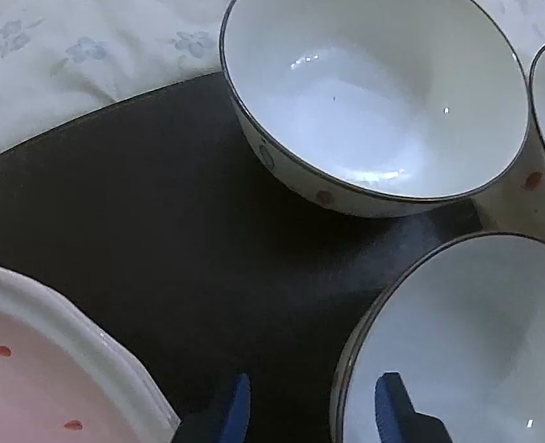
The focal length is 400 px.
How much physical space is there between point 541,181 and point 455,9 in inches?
3.16

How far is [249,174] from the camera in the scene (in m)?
0.167

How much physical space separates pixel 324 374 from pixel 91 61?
188mm

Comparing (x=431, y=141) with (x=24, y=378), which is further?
(x=431, y=141)

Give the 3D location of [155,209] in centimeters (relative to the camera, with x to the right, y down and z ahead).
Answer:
(-4.8, -0.6, 16.0)

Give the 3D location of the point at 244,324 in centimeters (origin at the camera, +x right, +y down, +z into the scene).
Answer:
(-1.1, 3.9, 14.9)

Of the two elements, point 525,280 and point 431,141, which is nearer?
point 525,280

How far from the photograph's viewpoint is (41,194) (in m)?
0.159

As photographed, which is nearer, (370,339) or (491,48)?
(370,339)

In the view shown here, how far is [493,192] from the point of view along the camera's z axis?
170mm

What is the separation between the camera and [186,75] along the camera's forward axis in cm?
18.0

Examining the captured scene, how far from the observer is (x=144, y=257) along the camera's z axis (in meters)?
0.154

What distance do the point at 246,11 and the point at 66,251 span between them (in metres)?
0.117

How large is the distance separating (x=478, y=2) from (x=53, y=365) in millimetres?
282

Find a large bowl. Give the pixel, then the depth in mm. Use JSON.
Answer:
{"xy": [366, 81], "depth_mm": 170}

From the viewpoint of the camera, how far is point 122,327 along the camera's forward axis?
0.478ft

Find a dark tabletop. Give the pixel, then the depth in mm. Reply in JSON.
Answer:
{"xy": [153, 255], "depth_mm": 155}

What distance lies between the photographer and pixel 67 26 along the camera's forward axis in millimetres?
187

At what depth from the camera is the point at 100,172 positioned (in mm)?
163
